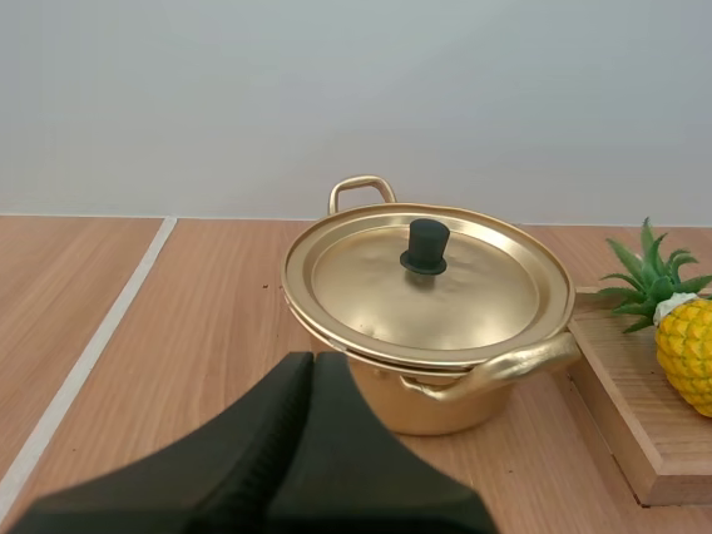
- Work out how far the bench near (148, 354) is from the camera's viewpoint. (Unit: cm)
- Roughly 32.4 cm.
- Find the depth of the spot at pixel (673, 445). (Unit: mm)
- About 263 mm.
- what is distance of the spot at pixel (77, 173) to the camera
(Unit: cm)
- About 45.8 cm.
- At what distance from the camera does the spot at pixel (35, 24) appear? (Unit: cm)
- Its depth is about 38.7 cm.
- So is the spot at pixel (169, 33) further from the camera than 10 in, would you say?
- yes
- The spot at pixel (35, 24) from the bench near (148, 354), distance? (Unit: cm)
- Roughly 28.6 cm in a straight line.
